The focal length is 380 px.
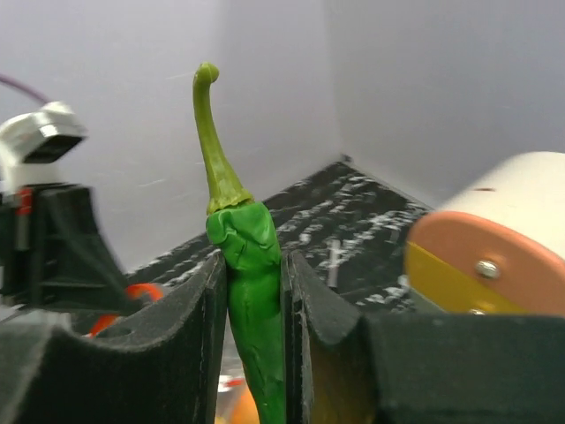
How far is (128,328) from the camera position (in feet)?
0.24

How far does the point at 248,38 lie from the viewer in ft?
2.49

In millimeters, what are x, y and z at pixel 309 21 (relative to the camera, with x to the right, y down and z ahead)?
(56, -401, 809)

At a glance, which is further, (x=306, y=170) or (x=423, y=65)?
(x=306, y=170)

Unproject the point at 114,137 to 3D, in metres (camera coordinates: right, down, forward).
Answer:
(-0.317, -0.140, 0.715)

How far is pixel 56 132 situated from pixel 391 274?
1.827 ft

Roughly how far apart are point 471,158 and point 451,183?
0.08m

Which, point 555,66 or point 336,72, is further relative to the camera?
point 336,72

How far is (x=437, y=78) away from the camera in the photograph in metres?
0.66

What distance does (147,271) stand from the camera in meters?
0.80

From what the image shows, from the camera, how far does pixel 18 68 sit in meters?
0.59

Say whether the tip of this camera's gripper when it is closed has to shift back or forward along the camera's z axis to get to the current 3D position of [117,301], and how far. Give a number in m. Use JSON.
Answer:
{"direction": "forward", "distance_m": 0.159}

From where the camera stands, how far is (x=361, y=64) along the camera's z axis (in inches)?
31.46

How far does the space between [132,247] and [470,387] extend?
0.88 m

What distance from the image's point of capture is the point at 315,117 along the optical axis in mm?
928

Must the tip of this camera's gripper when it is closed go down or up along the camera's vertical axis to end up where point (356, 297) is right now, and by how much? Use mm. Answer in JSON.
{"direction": "down", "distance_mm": 125}

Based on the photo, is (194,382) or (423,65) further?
(423,65)

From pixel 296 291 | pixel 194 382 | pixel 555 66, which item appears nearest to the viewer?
pixel 194 382

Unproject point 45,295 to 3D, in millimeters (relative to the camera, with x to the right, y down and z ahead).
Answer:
(-191, 67, 302)

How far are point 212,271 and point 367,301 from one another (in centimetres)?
55.9

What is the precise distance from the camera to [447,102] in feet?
2.17

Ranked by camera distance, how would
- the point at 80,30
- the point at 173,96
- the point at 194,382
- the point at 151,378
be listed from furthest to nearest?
the point at 173,96, the point at 80,30, the point at 194,382, the point at 151,378

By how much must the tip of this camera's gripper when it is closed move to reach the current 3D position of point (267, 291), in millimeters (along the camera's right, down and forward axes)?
(5, 9, -15)

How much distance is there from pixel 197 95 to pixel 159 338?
102 millimetres

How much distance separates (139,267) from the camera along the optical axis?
0.82m

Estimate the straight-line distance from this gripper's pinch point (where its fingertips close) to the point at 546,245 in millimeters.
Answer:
316
